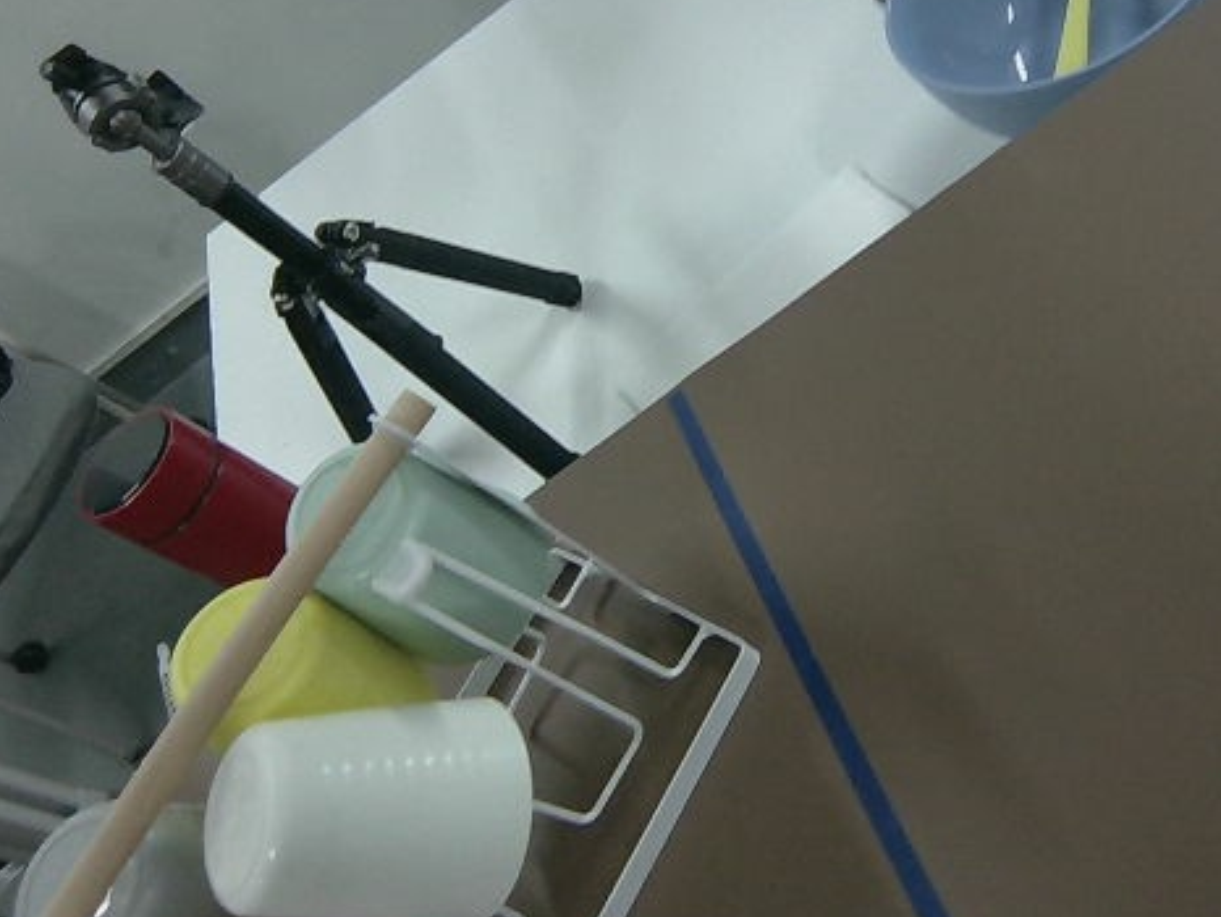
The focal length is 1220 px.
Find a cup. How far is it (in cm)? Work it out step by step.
Pixel: (370, 816)
Endpoints: (208, 812), (530, 812)
Apparent size = 530 - 208 = 322 px
Actual size ~ 9.9 cm
Depth = focal length * actual size / apparent size = 1220 * 9.9 / 322 = 37.5 cm
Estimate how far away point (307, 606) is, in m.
0.42
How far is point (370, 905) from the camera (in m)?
0.38
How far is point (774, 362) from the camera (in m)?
0.59
